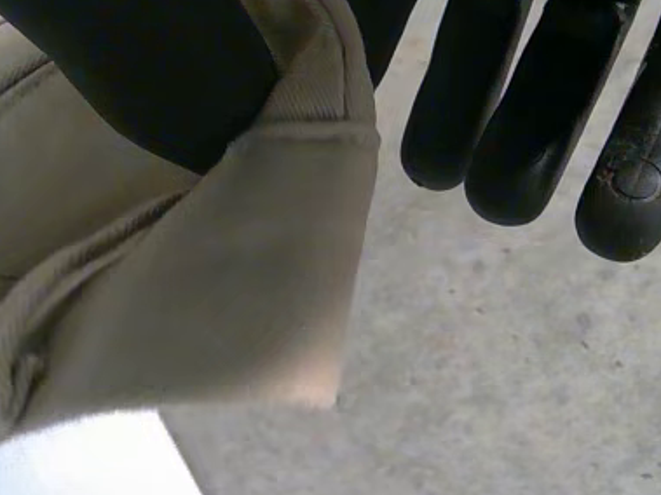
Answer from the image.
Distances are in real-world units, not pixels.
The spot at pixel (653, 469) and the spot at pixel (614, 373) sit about 3 in from each other.
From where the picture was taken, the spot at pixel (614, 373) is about 23 in away.
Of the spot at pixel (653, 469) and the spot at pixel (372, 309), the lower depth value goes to the spot at pixel (653, 469).
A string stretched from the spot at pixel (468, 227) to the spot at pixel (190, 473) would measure 15 in.
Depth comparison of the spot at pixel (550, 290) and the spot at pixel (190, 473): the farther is the spot at pixel (190, 473).
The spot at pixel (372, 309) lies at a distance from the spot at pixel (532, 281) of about 6 in.
